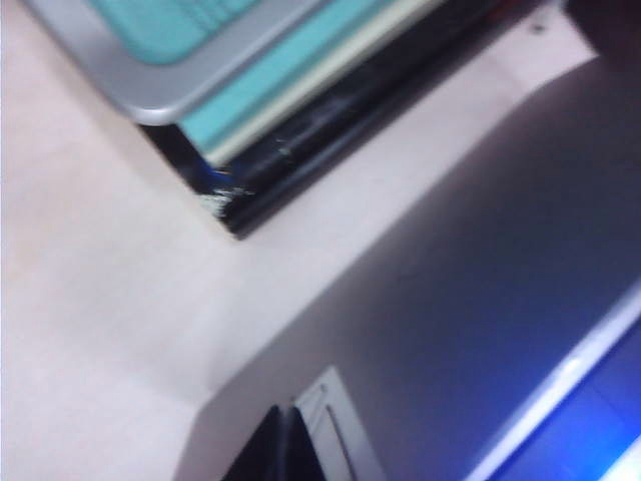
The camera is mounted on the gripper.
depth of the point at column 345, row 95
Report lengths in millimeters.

269 mm

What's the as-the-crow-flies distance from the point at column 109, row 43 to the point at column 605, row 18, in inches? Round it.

13 in

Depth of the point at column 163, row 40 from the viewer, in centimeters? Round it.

21 cm

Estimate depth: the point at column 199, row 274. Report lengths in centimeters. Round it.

30 cm

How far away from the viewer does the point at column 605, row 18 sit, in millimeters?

331 mm

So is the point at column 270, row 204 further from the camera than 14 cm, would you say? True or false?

True

